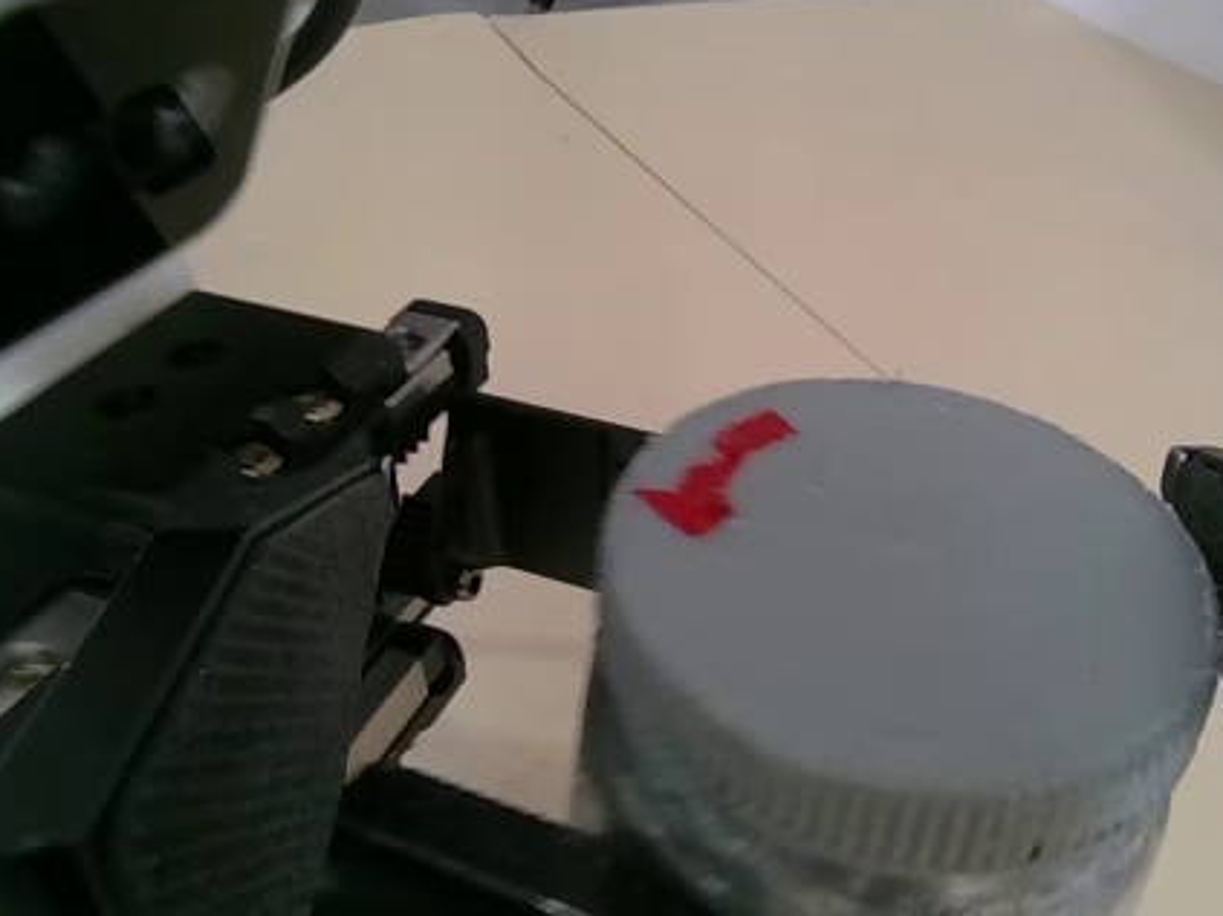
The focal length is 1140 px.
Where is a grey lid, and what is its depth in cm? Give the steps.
Location: (935, 648)
Endpoints: (602, 627), (1215, 627)
Size in the image = 1215 - 602 = 613 px
Actual size ≈ 4.5 cm
Depth = focal length · actual size / size in the image = 1140 · 4.5 / 613 = 8.4 cm
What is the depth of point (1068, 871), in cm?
7.7
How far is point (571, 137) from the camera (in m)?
0.55
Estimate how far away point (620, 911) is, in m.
0.09
